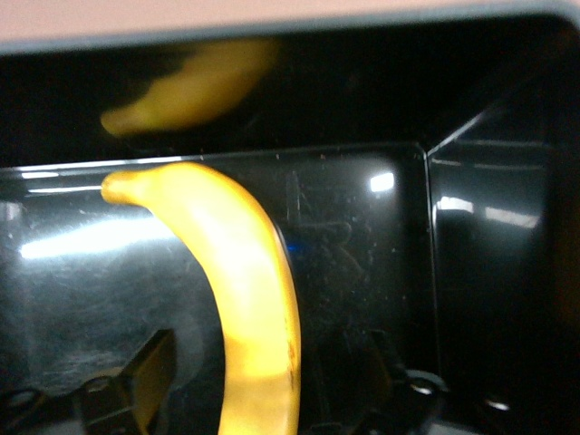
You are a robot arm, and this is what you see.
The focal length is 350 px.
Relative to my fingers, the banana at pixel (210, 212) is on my left.
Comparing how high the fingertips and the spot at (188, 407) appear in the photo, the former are higher.
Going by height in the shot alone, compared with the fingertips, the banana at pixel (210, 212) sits higher.
